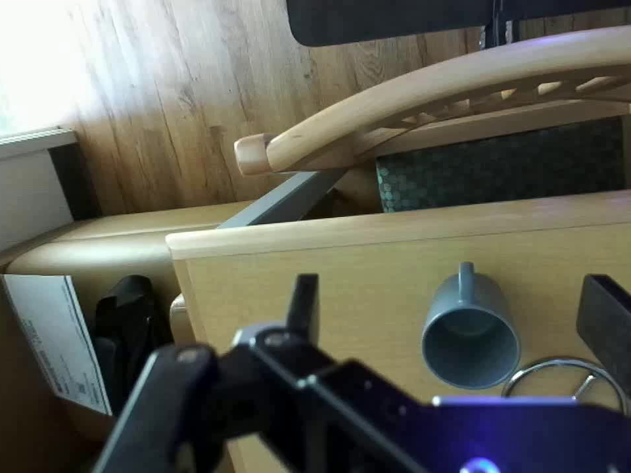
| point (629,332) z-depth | 12.4 centimeters |
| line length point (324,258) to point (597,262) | 28.1 centimeters |
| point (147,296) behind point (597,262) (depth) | 65.0 centimeters |
